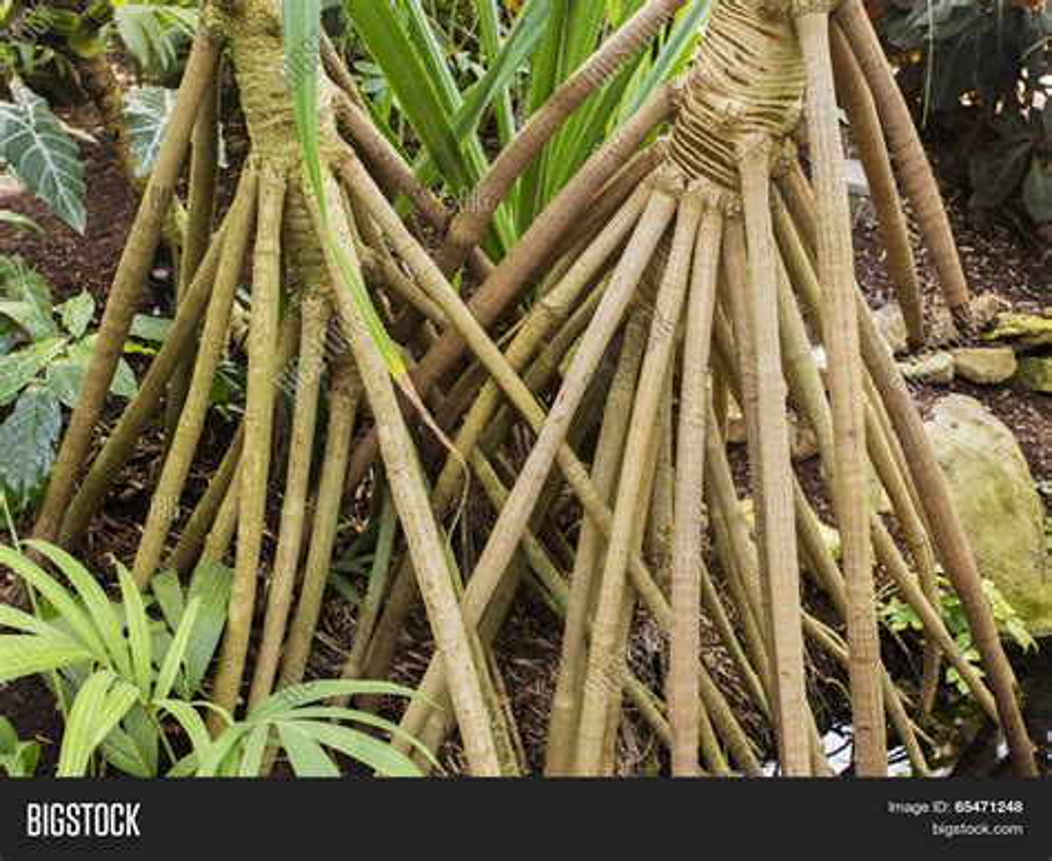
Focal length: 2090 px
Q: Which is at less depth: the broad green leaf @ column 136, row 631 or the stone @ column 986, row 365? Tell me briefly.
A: Should be the broad green leaf.
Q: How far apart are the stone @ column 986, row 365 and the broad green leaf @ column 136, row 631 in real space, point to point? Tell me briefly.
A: roughly 7.4 feet
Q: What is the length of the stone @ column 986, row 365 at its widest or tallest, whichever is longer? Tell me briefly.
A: Maybe 0.4 feet.
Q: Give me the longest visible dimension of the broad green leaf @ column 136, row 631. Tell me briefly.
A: Roughly 0.5 feet.
